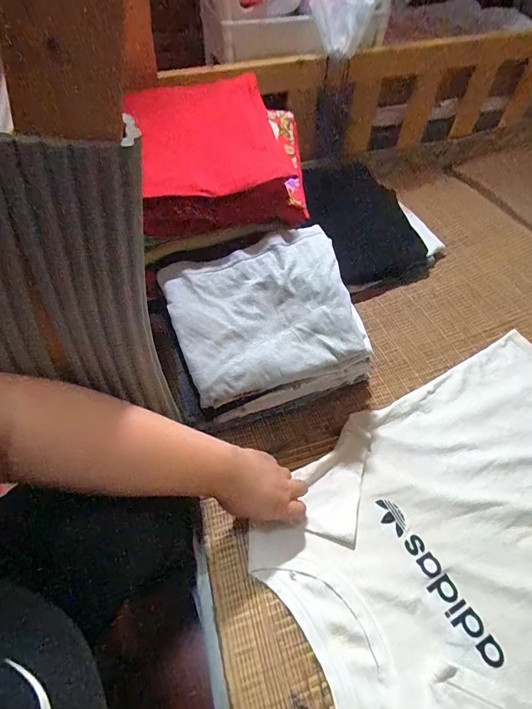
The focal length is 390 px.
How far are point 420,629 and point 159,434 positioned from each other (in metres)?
0.354

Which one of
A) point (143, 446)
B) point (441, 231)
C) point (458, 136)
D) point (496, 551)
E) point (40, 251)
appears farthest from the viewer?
point (458, 136)

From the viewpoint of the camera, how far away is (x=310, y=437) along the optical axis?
544mm

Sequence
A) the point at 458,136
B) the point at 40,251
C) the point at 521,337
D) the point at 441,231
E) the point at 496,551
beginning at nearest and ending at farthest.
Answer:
the point at 40,251
the point at 496,551
the point at 521,337
the point at 441,231
the point at 458,136

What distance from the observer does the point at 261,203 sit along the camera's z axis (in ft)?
1.711

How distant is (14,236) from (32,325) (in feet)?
0.297

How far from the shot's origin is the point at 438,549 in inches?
18.36

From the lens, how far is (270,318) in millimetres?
500

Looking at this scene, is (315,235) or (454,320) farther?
(454,320)

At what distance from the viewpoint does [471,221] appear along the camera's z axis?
80.9 centimetres

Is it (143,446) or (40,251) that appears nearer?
(40,251)

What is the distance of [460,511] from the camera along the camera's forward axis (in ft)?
1.611

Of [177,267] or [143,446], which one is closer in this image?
[143,446]

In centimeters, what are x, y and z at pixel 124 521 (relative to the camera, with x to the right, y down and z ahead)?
(-14.7, 17.3, 40.3)

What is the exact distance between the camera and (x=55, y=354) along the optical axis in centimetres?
33.8

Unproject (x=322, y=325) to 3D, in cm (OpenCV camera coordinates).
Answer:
(7.1, -3.7, 48.9)

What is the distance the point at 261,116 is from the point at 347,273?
290mm

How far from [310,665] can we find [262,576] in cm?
9.2

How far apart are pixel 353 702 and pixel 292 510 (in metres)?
0.181

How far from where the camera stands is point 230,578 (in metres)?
0.428

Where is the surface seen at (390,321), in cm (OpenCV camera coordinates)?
(21.7, -5.7, 67.4)

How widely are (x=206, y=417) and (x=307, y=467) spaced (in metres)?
0.148

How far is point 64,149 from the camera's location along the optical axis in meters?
0.195
